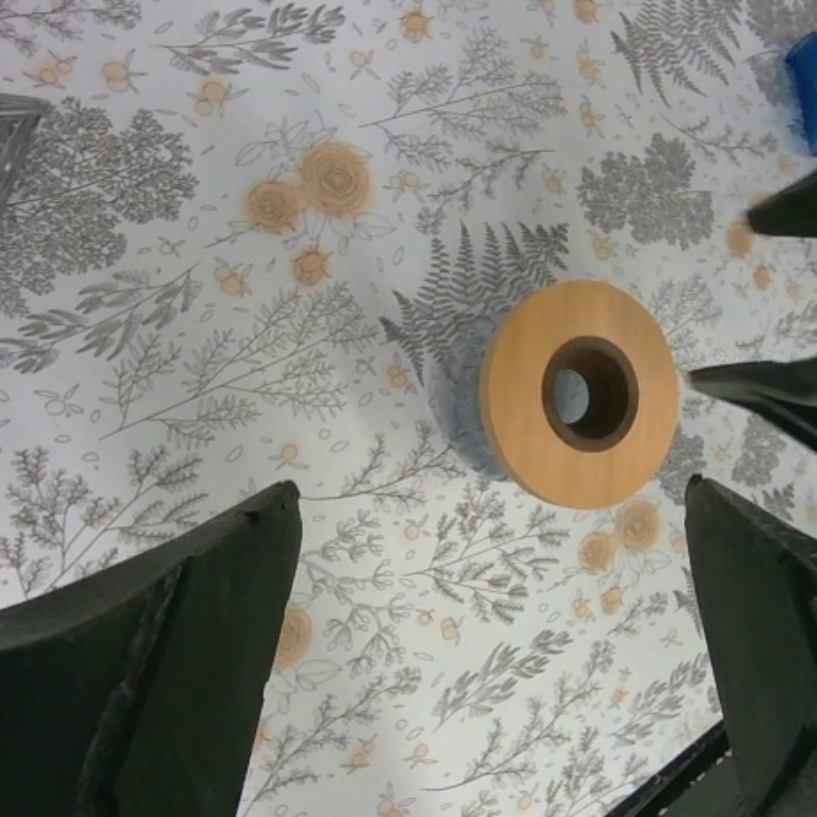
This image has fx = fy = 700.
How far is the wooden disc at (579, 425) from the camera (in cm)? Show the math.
Physical size: about 11.7 cm
Endpoints: (579, 282), (579, 508)
Apparent size = 508 - 282 = 226 px
Distance from the camera = focal length * physical size / apparent size = 700 * 11.7 / 226 = 36.2 cm
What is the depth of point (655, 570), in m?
0.518
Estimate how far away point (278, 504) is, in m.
0.134
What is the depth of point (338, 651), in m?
0.403
